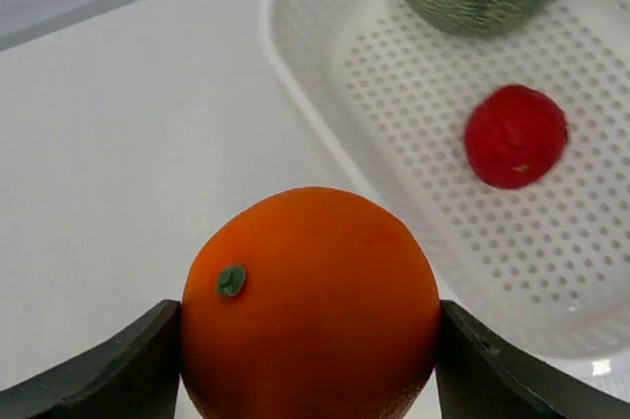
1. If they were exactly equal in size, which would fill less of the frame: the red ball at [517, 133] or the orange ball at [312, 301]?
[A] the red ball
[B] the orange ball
A
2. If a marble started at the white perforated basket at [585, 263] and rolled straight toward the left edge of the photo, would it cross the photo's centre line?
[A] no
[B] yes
B
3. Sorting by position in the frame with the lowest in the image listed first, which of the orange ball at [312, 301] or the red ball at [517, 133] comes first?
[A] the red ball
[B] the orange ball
B
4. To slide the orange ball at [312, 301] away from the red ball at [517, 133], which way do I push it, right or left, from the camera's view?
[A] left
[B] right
A
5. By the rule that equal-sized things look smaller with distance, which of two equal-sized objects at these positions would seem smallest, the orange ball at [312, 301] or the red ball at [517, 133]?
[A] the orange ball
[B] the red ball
B
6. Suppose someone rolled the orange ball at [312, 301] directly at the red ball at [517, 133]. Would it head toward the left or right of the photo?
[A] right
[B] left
A
